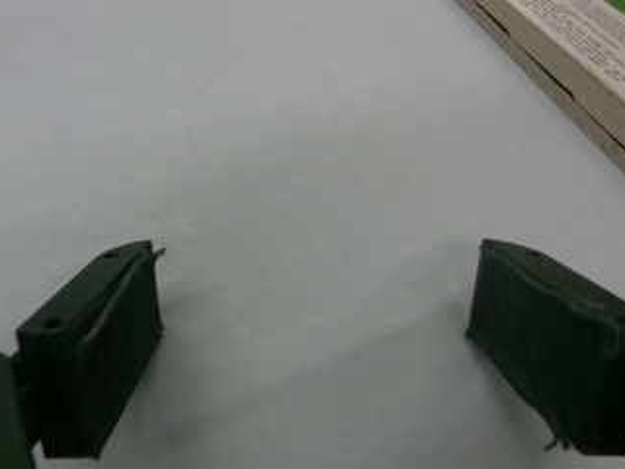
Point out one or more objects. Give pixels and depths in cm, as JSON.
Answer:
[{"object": "green book", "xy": [612, 79], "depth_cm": 13.1}]

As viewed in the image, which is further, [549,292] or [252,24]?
[252,24]

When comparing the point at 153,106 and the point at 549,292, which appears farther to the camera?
the point at 153,106

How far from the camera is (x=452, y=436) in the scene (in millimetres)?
96

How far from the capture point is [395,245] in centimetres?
11.7

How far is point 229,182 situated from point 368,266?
47mm

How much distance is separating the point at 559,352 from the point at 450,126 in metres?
0.09

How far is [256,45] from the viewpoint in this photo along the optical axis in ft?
0.49

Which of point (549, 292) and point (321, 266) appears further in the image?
point (321, 266)

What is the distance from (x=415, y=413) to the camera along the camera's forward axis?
0.319 feet

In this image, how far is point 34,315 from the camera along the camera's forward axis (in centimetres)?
6.1

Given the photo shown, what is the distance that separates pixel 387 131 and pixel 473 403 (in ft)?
0.27

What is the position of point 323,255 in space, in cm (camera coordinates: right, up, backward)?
(0.3, -0.5, -11.4)

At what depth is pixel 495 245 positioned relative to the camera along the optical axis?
0.288 feet

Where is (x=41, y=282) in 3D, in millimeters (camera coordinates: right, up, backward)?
(-70, -12, -105)

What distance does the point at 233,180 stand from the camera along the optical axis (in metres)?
0.12

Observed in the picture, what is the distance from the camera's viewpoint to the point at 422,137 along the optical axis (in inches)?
5.33
